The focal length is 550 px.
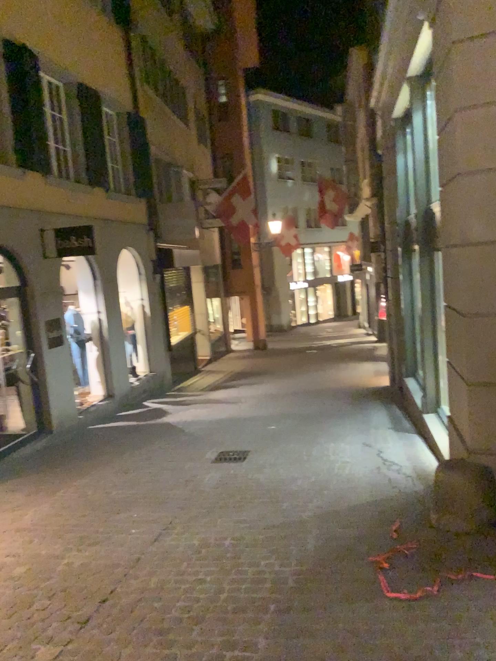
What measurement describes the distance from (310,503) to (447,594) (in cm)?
166

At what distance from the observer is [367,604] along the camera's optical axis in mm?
2867

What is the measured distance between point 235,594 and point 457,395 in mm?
1933

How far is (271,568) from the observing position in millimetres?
3406

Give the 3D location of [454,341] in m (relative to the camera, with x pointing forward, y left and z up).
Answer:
(3.71, -1.40, -0.12)

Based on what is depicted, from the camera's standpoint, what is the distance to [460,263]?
3.57 metres

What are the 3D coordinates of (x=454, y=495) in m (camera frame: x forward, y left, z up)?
(3.64, -1.38, -1.15)

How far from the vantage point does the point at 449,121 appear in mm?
3633

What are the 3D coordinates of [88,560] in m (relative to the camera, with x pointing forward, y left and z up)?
(3.76, 1.09, -1.62)

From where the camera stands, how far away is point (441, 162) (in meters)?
3.75

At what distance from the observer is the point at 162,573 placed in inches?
137

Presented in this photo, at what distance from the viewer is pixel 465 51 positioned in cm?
345

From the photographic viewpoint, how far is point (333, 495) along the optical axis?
457 cm

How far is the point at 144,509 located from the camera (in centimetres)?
463

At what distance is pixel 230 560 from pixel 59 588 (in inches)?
42.0
